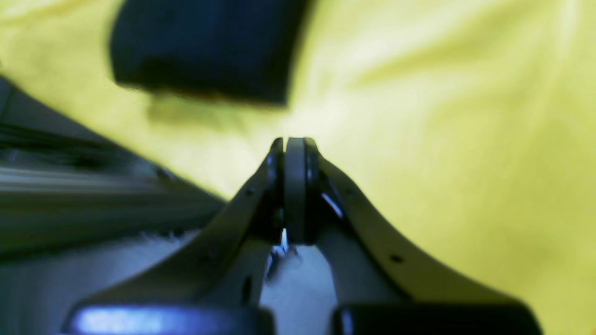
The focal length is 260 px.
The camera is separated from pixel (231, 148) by eleven inches.
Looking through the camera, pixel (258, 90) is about ten inches away.
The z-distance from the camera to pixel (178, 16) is eleven inches.
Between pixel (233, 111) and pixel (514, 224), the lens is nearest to pixel (514, 224).
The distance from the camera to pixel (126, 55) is twelve inches.
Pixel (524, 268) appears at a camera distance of eight inches.
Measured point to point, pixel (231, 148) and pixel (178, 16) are seven inches apart.
